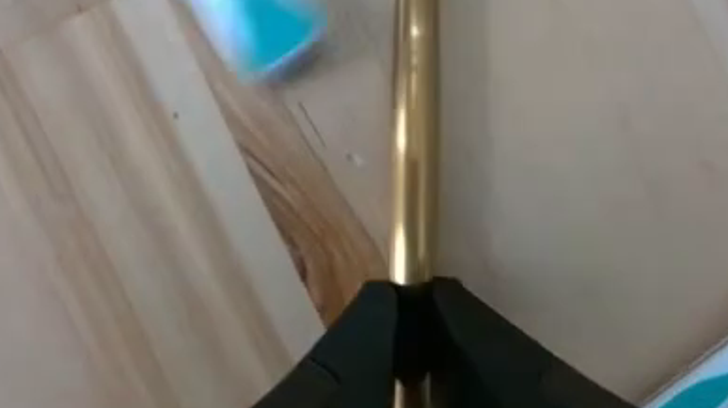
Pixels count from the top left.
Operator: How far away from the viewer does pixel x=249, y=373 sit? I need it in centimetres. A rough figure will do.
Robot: about 10 centimetres
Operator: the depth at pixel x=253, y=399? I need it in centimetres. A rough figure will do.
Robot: about 10 centimetres
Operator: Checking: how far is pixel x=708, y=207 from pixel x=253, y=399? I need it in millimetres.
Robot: about 80 millimetres
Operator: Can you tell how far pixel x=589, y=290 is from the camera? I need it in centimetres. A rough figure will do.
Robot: about 10 centimetres
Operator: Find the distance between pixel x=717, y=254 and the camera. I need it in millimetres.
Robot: about 100 millimetres
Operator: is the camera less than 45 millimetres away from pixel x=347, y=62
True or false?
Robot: false
